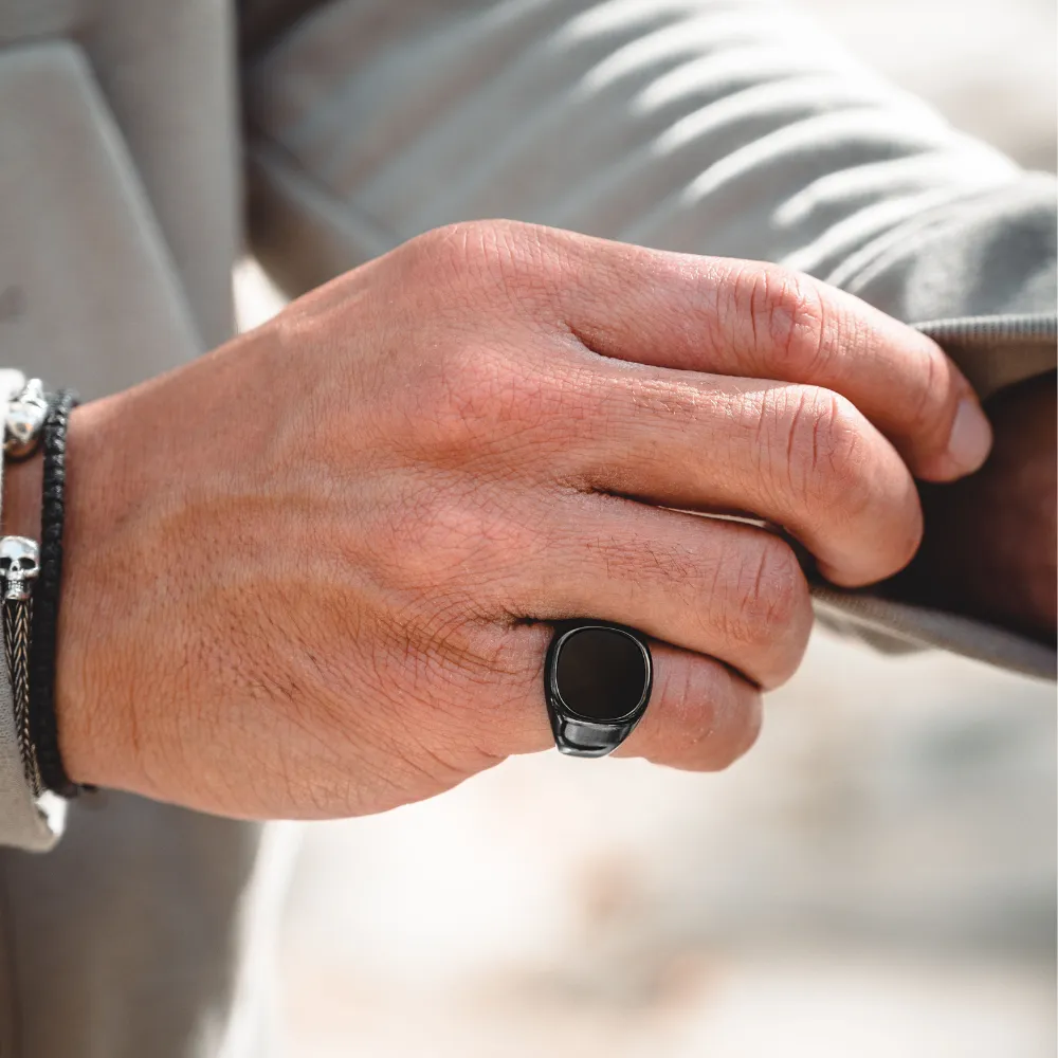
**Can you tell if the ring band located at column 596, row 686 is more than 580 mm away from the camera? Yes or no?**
No

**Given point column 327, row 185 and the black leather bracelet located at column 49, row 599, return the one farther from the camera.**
Point column 327, row 185, I'd say.

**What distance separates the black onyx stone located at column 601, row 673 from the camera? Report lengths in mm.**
The camera is 270 mm from the black onyx stone located at column 601, row 673.

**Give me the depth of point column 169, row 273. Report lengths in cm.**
Close to 34.7 cm.

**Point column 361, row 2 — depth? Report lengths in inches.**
Somewhere near 14.4 in.

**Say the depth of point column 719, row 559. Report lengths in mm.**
I'd say 266 mm.

